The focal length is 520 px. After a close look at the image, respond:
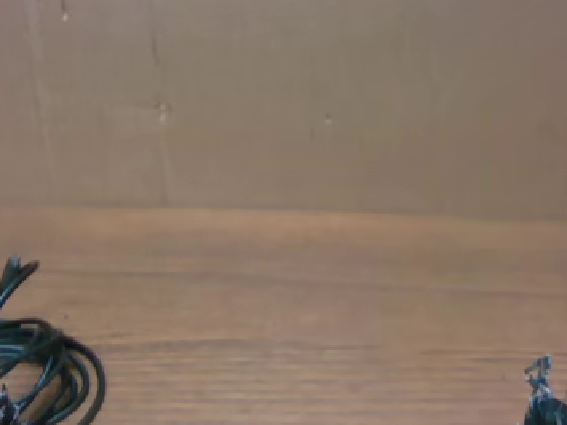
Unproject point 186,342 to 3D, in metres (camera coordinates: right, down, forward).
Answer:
(-0.076, 0.101, 0.397)

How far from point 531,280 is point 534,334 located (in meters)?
0.092

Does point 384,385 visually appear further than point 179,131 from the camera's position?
No

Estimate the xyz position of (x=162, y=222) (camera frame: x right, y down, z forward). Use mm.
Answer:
(-141, 12, 601)

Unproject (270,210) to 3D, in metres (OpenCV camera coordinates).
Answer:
(-0.016, -0.003, 0.637)

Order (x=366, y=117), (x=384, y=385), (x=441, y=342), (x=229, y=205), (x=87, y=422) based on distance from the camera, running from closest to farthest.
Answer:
1. (x=87, y=422)
2. (x=384, y=385)
3. (x=441, y=342)
4. (x=366, y=117)
5. (x=229, y=205)

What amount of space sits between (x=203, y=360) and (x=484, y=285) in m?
0.268

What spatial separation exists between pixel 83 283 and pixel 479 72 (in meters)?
0.458

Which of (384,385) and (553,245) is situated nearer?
(384,385)

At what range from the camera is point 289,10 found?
1.798ft

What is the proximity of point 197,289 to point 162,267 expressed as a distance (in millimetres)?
57

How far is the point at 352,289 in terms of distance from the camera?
0.472 metres

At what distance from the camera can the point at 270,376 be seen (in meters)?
0.364

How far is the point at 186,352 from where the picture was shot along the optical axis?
0.387 metres

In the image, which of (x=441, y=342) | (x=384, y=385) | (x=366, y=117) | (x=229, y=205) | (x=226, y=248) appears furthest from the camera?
(x=229, y=205)

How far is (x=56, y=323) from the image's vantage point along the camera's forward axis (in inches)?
16.50

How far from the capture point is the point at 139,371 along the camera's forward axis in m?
0.367

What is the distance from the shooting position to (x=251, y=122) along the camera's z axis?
0.597 meters

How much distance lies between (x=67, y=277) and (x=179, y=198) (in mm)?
188

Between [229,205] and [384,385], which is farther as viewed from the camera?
[229,205]

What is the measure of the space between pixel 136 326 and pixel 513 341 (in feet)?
0.984

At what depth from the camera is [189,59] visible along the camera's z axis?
57.4 centimetres

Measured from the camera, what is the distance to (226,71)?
57.6cm
